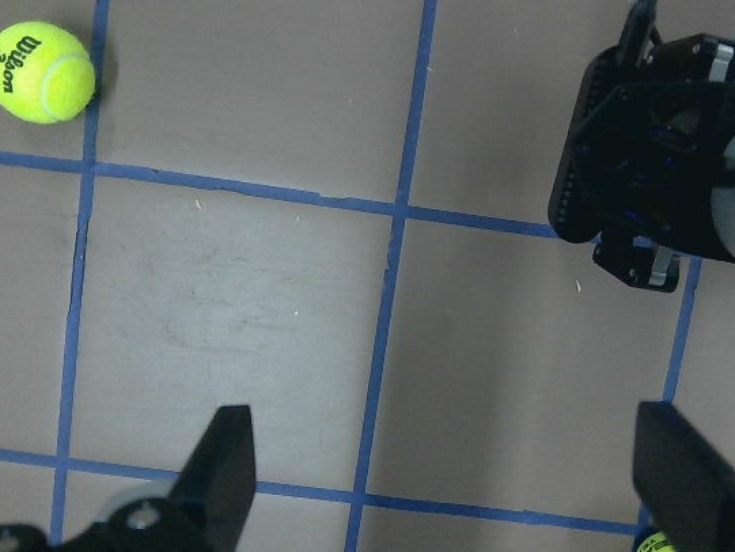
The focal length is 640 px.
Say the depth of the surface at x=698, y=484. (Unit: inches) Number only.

4.4

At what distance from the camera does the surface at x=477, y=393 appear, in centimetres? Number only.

50.7

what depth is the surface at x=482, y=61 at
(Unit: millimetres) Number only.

474

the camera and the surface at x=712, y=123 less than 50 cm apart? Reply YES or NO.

YES

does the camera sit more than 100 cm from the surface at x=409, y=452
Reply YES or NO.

NO

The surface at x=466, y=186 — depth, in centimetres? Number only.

48.6

